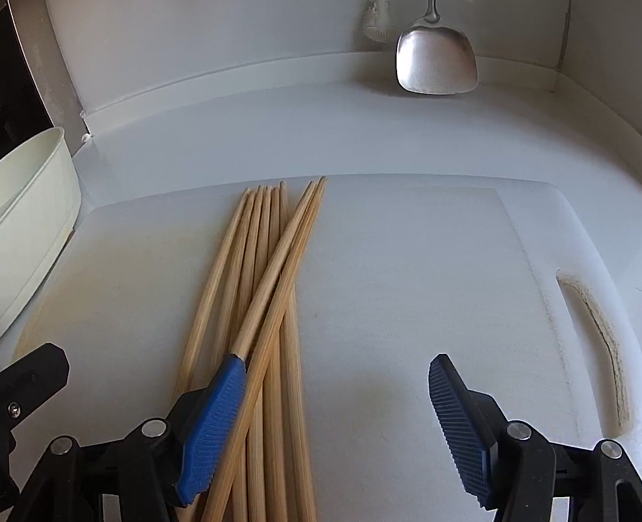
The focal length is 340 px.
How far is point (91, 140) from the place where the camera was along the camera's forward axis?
1.397ft

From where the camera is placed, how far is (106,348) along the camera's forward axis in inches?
6.19

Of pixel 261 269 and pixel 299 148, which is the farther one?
pixel 299 148

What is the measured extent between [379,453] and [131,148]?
0.412 m

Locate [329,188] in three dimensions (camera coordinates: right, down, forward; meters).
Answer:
(0.005, -0.048, 0.222)

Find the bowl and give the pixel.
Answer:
(21, 239)

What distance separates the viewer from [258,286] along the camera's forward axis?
0.159 m

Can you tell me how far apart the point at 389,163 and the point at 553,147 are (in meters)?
0.183

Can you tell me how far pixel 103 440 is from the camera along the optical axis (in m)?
0.122

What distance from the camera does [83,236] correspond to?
0.233m

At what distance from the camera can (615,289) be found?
0.145 m

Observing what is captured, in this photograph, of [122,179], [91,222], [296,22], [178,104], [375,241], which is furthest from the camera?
[178,104]

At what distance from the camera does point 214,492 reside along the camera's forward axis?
97 millimetres

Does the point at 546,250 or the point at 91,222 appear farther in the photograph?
the point at 91,222

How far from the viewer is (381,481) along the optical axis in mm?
104

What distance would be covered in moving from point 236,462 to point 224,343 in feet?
0.184

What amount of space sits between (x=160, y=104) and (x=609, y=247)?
0.551 metres

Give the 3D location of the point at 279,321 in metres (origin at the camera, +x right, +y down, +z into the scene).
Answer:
(-0.019, 0.027, 0.149)
